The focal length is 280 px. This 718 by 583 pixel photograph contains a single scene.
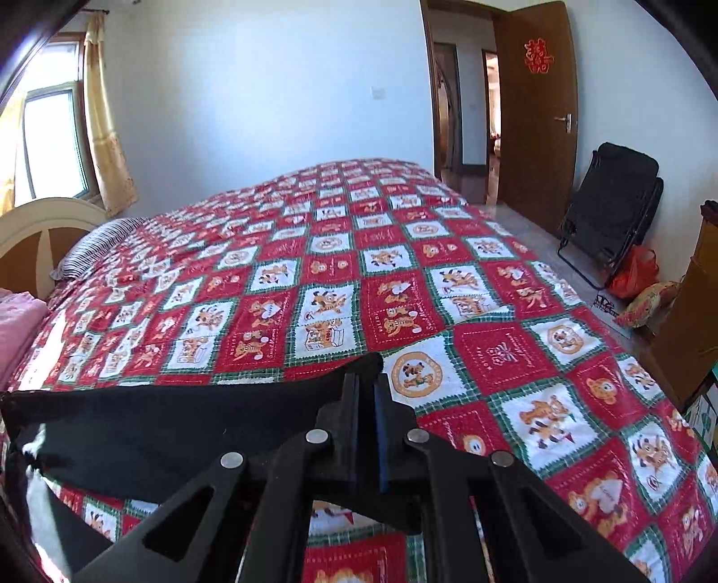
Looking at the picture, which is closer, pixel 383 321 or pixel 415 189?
pixel 383 321

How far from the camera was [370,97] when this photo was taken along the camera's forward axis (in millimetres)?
1646

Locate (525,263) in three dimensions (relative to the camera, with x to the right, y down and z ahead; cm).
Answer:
(28.6, -8.0, 41.6)

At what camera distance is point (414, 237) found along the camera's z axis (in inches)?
19.93

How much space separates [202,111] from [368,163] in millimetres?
1598

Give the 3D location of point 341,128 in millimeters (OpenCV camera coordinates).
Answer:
(-153, -1381, 1780)

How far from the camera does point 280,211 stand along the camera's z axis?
727 millimetres

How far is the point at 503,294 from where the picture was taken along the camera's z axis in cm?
34.9

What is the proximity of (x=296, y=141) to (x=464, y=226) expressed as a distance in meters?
1.829

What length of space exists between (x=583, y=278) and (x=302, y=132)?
220.1 cm

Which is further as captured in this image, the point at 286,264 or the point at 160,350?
the point at 286,264

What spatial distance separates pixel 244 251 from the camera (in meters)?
0.533

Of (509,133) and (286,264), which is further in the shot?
(509,133)

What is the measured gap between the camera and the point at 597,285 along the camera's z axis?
1.197 m

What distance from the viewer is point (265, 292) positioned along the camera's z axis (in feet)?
1.366

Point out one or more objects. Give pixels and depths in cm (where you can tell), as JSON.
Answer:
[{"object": "black folding chair", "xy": [615, 206]}, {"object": "pants", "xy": [171, 422]}, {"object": "brown open door", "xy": [534, 112], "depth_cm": 145.1}]

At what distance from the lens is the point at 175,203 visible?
73.78 inches
